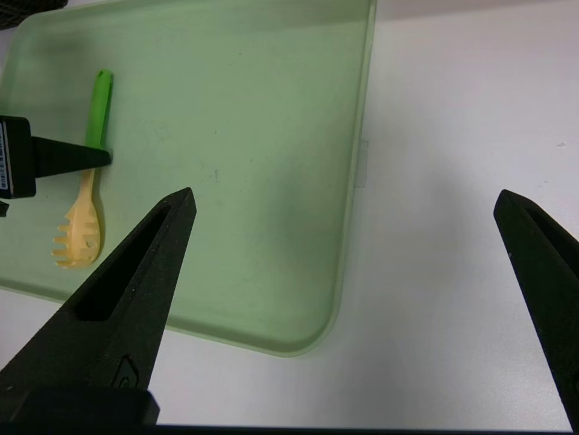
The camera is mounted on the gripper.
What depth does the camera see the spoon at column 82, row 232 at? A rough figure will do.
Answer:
32 cm
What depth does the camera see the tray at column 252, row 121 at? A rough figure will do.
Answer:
29 cm
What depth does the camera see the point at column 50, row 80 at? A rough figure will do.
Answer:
39 cm
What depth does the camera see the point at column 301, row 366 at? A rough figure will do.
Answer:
24 cm
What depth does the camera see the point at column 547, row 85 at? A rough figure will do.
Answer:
21 cm
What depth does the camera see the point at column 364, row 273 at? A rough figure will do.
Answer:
24 cm
